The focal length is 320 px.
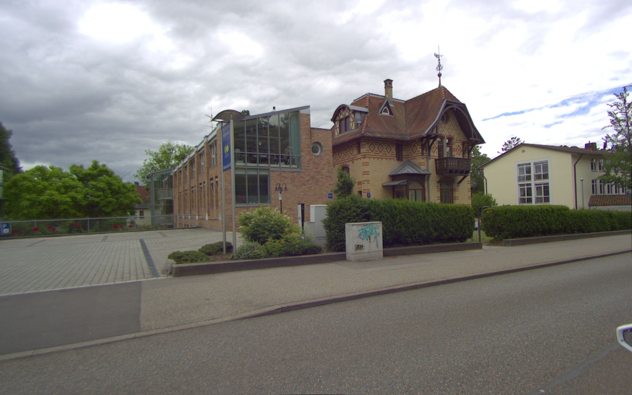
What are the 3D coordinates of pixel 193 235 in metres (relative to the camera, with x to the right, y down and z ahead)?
(-5.86, 1.61, 15.18)

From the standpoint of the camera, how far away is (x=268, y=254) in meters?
8.79

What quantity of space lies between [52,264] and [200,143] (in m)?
15.6

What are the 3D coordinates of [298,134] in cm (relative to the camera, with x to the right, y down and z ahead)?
(-131, -404, 2084)

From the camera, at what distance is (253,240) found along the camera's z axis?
910 cm

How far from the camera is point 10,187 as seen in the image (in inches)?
1291

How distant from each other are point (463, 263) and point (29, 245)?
52.7 feet

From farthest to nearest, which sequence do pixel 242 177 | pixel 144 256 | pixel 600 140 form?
1. pixel 600 140
2. pixel 242 177
3. pixel 144 256

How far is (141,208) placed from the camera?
69.4 metres

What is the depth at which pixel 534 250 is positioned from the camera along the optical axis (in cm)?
1206

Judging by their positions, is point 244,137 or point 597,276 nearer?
point 597,276

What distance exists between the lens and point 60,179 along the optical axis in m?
34.3

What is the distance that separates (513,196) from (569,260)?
42.2 meters

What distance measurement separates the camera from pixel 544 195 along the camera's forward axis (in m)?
43.3

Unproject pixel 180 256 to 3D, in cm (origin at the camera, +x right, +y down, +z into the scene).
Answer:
(-331, 132, 778)

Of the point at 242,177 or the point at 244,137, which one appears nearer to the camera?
the point at 244,137

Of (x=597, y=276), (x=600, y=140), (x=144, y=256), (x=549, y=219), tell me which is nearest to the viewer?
(x=597, y=276)

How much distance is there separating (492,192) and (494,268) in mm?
47295

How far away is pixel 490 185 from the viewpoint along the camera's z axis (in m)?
50.3

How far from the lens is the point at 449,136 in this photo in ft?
86.1

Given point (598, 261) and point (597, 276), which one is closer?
point (597, 276)

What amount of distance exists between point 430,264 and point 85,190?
45760 millimetres

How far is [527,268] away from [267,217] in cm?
737
